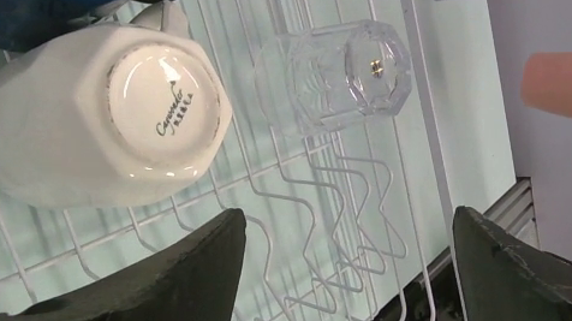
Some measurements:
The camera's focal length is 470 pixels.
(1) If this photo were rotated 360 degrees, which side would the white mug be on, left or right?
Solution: Left.
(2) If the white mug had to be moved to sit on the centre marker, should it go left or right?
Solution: Right.
